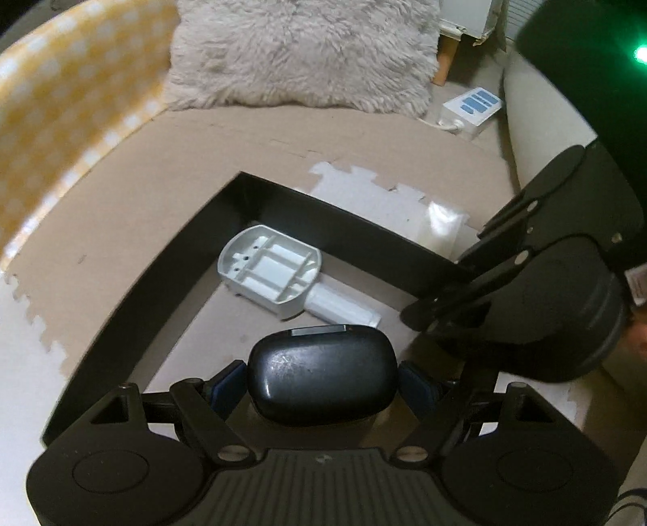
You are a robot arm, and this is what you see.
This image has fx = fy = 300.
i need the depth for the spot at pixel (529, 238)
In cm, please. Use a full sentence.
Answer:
The estimated depth of the spot at pixel (529, 238) from the camera is 9.7 cm.
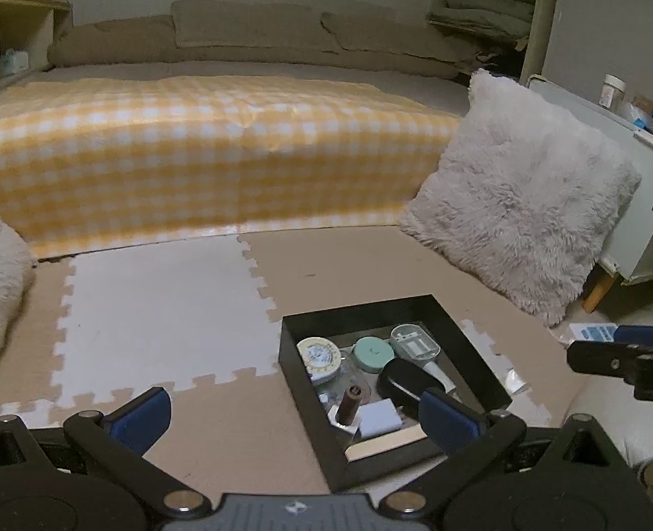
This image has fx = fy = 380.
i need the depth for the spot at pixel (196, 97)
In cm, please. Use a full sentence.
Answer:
The estimated depth of the spot at pixel (196, 97) from the camera is 51.7 cm.
